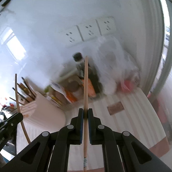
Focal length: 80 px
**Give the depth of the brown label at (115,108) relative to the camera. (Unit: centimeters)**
Roughly 38.3 cm from the viewpoint.

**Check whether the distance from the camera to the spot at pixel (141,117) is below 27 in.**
yes

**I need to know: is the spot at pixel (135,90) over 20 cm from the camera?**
yes

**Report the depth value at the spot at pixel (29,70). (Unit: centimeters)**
37.8 cm or so.

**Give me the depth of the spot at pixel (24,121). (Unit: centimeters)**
Looks like 24.8 cm.

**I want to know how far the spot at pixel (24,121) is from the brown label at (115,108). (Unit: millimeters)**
roughly 428 mm

